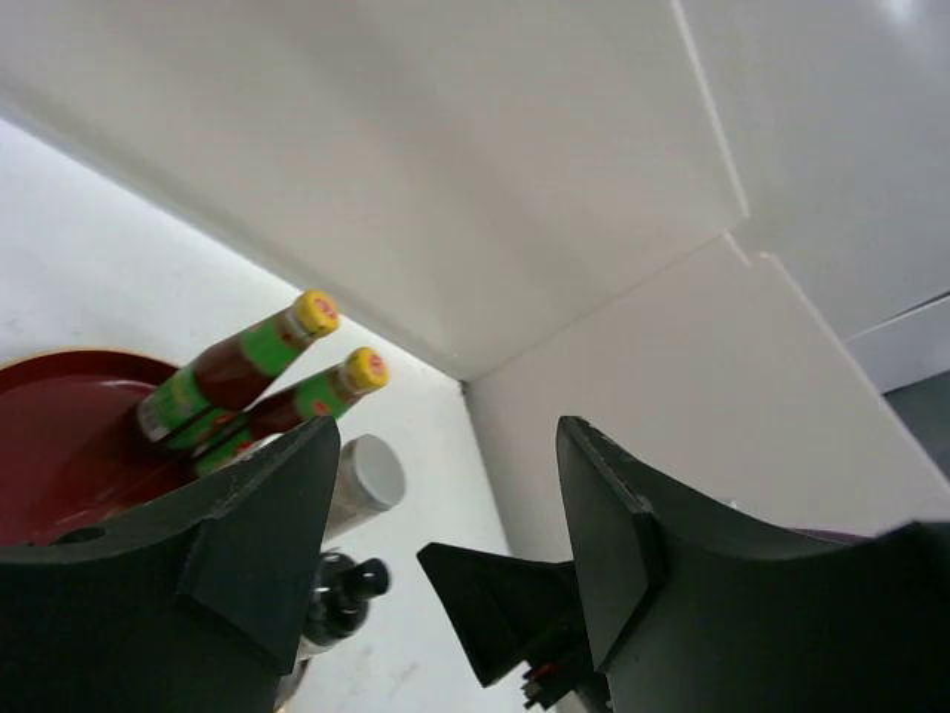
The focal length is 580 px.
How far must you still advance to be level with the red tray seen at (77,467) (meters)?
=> Something like 0.116 meters.
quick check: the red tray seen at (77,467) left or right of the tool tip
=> Hmm, left.
